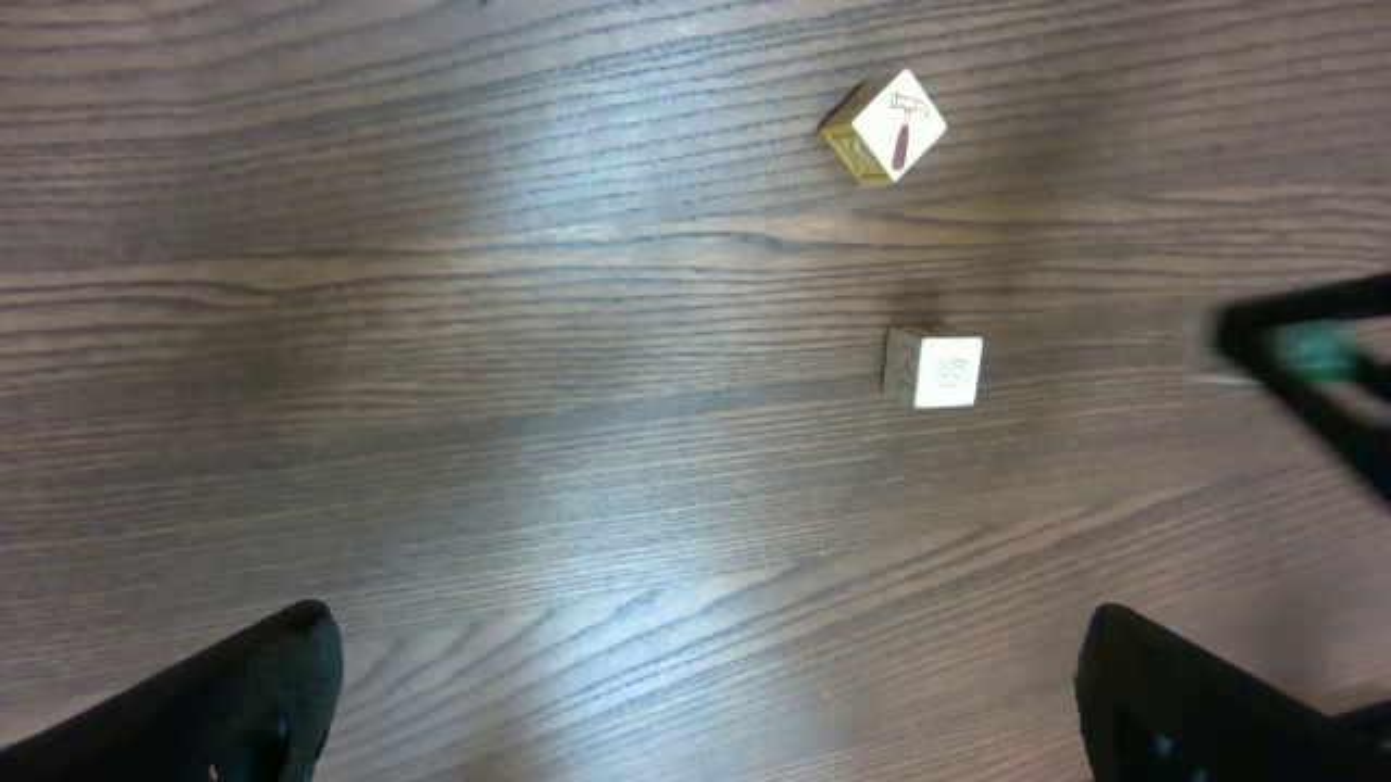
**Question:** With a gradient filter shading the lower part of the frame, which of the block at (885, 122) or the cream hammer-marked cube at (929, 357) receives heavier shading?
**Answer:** The cream hammer-marked cube.

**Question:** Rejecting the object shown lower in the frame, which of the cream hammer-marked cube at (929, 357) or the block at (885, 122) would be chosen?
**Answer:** The block.

